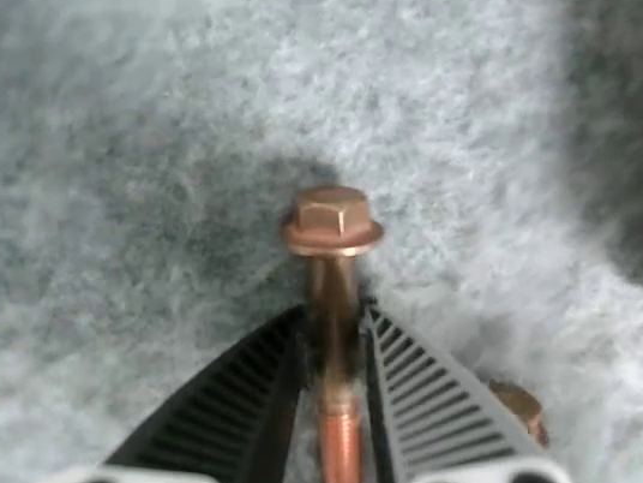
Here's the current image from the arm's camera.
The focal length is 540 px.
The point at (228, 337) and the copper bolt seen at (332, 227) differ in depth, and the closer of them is the copper bolt seen at (332, 227).
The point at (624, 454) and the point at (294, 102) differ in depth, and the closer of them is the point at (294, 102).
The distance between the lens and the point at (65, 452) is 12.8 cm.
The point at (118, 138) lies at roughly 11.0 cm from the camera.
